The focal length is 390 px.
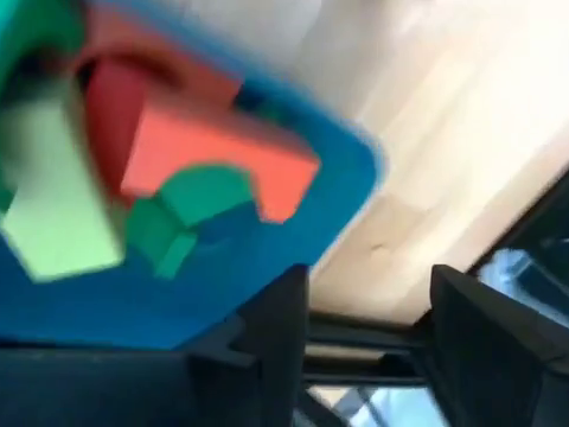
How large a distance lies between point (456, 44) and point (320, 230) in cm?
12.2

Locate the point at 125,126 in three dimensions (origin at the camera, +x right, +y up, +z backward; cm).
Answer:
(-4.6, 2.6, -11.8)

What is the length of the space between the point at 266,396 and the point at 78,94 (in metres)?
0.10

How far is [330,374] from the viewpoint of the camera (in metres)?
0.33

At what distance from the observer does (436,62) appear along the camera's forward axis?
19.3 centimetres

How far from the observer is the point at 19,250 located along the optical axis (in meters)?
0.13

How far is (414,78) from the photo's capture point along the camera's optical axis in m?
0.20

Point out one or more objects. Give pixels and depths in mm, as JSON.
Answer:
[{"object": "red arch block", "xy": [209, 155], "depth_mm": 127}, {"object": "pale green block", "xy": [55, 196], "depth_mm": 122}, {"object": "green arch block", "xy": [185, 214], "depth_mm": 171}]

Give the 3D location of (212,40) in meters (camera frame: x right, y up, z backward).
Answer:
(-0.030, 0.072, -0.165)

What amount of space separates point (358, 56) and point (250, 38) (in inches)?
2.05

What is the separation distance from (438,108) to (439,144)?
0.03 meters

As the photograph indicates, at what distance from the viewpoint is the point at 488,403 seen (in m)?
0.07

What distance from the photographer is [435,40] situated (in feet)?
0.61

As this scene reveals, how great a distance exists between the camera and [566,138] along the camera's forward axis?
0.821 ft

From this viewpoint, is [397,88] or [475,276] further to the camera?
[475,276]

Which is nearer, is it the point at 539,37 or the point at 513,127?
the point at 539,37

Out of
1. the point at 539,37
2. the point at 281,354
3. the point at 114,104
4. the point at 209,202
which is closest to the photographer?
the point at 281,354

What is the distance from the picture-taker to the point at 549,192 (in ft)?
0.92
